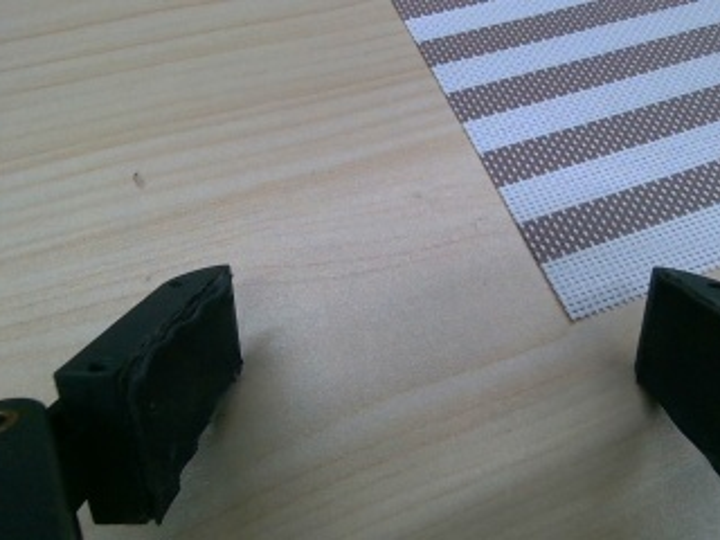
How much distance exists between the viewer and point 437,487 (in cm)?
8.9

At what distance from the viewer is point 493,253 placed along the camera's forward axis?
0.364 ft

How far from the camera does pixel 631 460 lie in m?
0.088

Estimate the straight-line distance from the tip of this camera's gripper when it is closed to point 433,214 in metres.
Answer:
0.021

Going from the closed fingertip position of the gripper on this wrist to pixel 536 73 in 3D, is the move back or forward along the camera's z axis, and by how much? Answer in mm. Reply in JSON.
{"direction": "forward", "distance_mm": 25}

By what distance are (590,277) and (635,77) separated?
0.070 m

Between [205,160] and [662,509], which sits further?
[205,160]

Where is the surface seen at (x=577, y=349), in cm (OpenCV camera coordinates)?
(4.5, 1.7, 9.9)

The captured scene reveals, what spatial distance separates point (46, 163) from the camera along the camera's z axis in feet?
0.435

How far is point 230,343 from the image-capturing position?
0.089 metres

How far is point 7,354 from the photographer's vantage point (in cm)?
10.8

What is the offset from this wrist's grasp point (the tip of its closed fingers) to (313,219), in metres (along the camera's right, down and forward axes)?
(-0.029, -0.020, 0.006)

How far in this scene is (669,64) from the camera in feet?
0.447

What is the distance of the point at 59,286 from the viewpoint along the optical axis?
115 millimetres

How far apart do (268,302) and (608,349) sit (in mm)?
73

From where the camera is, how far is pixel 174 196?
12.5 cm

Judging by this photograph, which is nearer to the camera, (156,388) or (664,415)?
(156,388)

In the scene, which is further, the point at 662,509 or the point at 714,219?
the point at 714,219

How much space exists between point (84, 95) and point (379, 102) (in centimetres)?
8.4

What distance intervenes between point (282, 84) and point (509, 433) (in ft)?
0.361

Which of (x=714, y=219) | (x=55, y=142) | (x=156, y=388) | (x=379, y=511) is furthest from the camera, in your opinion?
(x=55, y=142)

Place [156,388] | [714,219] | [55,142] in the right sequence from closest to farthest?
[156,388] < [714,219] < [55,142]

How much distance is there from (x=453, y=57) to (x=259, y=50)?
5.8 centimetres

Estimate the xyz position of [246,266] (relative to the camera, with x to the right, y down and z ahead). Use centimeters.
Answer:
(-2.6, -0.1, 11.4)

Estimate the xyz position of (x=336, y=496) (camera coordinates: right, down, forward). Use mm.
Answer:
(-4, 41, 90)

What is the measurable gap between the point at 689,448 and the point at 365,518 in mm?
63

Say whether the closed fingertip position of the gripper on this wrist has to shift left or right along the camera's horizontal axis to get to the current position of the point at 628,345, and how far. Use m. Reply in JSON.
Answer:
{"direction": "right", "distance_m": 0.038}
